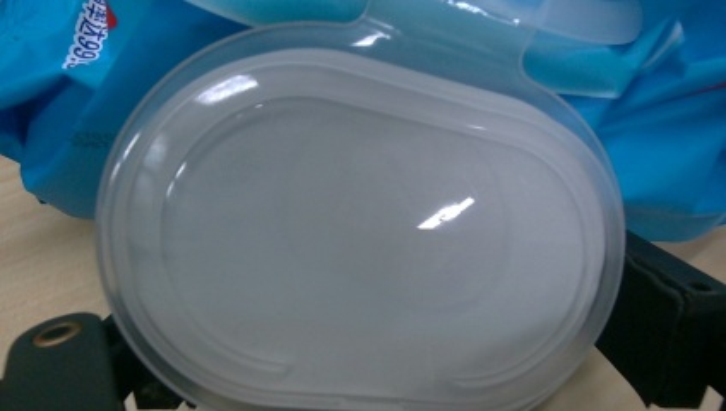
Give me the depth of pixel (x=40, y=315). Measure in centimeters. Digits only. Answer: 9.7
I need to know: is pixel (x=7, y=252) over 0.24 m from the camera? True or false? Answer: False.
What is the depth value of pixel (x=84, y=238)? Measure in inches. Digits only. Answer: 4.2
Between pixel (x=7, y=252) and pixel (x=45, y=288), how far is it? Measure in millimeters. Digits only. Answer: 17
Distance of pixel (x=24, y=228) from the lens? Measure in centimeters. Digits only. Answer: 10.8
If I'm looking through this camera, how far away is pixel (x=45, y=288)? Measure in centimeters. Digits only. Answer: 10.0
